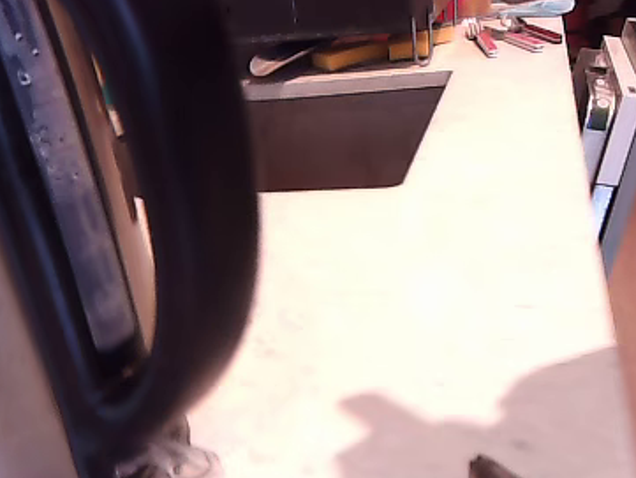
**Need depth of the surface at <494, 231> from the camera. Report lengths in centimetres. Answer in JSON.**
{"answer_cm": 52.3}

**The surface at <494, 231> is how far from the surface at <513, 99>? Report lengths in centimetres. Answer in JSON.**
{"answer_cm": 38.7}

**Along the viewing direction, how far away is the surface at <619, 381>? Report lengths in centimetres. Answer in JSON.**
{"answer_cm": 34.2}

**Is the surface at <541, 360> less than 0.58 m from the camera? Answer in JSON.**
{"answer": true}

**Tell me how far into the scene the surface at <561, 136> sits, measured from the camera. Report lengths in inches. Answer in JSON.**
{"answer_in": 28.0}

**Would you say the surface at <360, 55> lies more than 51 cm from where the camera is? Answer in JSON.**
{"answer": true}

